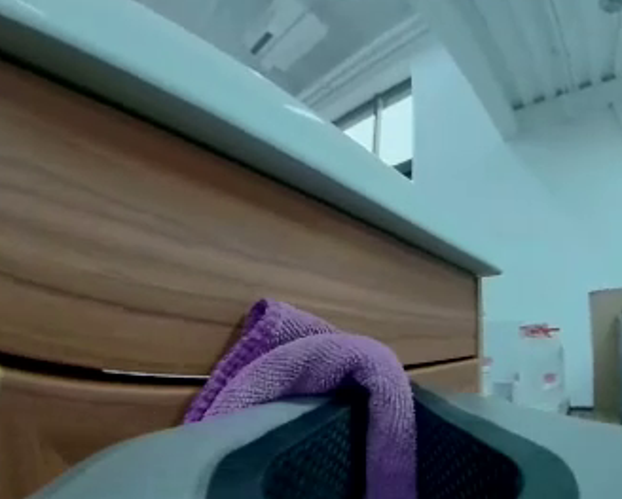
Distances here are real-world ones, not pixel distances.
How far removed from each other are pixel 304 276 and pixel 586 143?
3.08 meters

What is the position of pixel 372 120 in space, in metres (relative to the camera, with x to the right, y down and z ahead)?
(1.031, -2.313, 4.765)

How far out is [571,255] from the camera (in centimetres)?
173.7

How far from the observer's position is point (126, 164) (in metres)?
0.08

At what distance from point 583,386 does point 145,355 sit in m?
2.65

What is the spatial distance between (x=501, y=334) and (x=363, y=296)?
191.0 cm

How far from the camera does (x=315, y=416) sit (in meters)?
0.08

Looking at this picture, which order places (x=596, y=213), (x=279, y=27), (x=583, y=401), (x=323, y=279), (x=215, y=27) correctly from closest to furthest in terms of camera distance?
(x=323, y=279), (x=583, y=401), (x=596, y=213), (x=279, y=27), (x=215, y=27)

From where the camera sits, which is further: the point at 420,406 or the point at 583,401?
the point at 583,401

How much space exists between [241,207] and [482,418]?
10.1 cm

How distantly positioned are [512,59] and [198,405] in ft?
9.58

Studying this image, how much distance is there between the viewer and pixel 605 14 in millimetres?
1033

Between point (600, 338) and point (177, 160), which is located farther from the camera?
point (600, 338)

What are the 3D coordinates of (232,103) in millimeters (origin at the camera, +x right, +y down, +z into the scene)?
(-25, -44, 84)

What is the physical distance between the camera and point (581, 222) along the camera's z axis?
1712mm

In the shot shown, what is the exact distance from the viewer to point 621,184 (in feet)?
4.82

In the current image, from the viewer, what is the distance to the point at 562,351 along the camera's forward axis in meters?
1.37

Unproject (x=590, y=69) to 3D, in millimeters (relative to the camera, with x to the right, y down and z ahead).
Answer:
(2382, -1652, 1518)

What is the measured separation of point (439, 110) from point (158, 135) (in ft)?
12.93

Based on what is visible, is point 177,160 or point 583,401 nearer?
point 177,160

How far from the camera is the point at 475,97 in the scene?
2.80m

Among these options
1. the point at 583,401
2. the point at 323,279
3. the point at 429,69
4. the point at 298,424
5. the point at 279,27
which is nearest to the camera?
the point at 298,424

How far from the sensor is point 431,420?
0.242 feet
